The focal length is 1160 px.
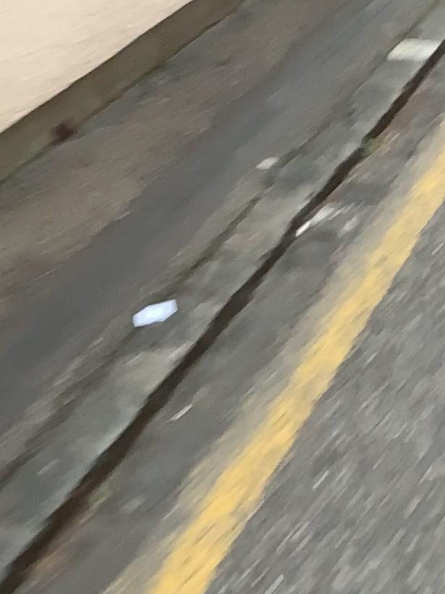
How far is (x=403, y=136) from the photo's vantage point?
3004 mm

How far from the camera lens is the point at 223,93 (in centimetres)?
322

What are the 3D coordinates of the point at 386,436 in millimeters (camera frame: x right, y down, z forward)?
(276, 235, 1952)

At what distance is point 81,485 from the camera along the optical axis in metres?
1.92

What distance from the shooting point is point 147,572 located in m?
1.75

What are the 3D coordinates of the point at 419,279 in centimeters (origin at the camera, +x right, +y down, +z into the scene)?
(41, -4, 237)

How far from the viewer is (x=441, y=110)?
10.3ft

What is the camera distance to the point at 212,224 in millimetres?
2617

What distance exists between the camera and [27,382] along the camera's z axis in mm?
2136

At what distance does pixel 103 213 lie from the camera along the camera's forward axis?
2.68 metres

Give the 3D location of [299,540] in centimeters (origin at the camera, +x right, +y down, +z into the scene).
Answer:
(12, 37, 177)

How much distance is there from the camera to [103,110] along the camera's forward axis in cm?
318
